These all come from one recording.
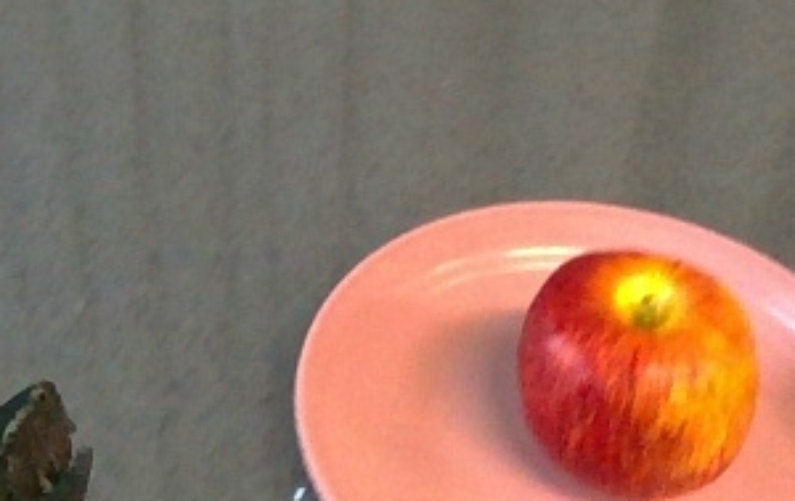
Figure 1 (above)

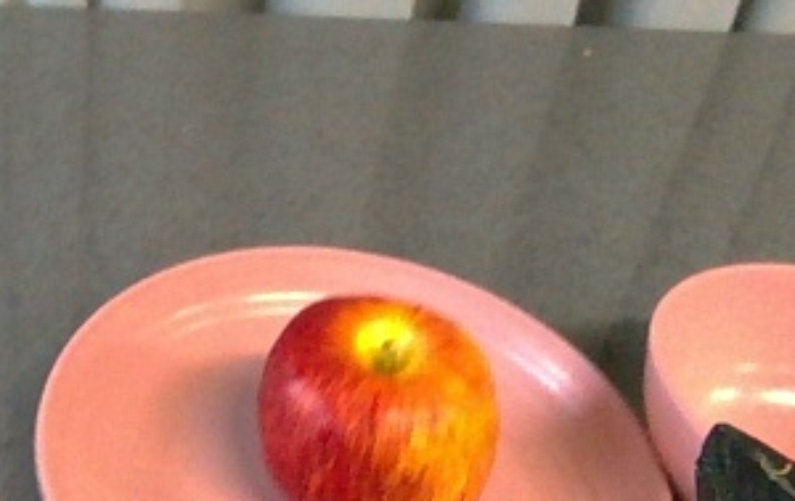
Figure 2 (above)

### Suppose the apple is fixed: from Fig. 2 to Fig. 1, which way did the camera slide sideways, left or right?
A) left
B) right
A

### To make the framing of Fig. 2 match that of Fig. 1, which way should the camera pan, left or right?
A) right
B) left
B

